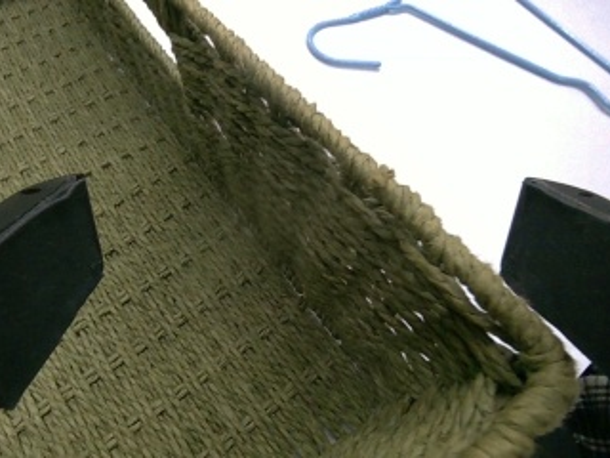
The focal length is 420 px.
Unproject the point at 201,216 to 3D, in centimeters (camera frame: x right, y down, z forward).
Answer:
(-5.6, -0.7, 22.0)

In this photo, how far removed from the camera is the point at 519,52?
1.074 feet

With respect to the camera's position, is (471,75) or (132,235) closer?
(132,235)

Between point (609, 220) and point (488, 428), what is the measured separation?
0.043 meters

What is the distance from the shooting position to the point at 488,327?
8.9 cm

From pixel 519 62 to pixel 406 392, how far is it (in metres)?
0.276

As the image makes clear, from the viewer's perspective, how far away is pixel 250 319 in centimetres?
19.7

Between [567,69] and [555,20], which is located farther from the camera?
[555,20]

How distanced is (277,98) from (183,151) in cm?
14.7

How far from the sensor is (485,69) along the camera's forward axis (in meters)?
0.313

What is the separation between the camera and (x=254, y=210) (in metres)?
0.196

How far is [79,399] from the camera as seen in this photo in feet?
0.562

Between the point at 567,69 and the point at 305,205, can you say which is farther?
the point at 567,69

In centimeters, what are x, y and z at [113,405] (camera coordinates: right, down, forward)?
(-8.3, 7.6, 17.2)

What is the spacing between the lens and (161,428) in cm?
17.1

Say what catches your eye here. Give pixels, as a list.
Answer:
- hanger [485,46]

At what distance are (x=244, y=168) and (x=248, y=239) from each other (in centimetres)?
5.4

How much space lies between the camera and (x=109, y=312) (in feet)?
0.624
